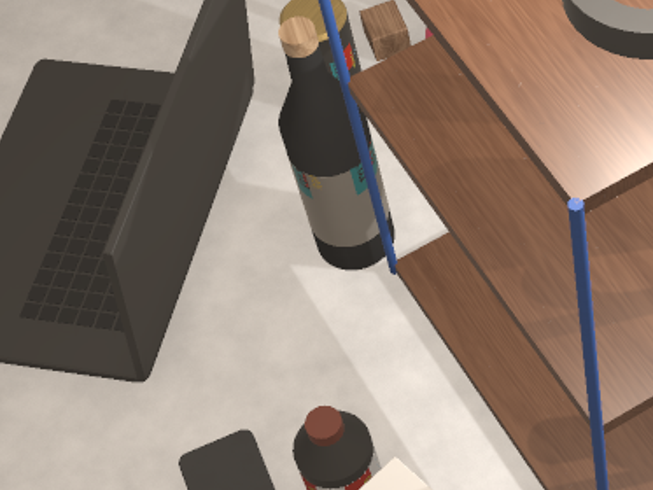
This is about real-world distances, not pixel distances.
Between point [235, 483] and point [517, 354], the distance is 0.3 metres.
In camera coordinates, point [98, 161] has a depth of 1.7 metres.
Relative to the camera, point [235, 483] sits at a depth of 1.5 metres.
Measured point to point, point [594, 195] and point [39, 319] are 0.8 metres apart.
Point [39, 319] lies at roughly 1.6 metres from the camera.
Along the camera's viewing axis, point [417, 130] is 1.3 metres out.
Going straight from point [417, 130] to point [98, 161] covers 0.5 metres.
